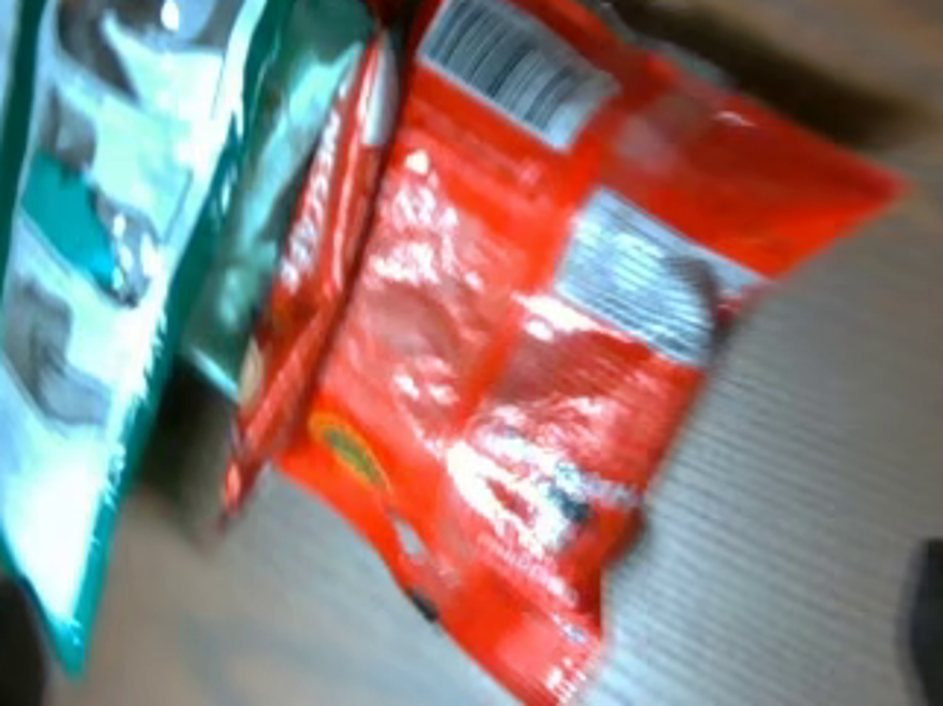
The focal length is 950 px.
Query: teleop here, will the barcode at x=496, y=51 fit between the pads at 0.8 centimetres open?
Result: no
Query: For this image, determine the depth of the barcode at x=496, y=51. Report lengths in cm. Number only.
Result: 20.0
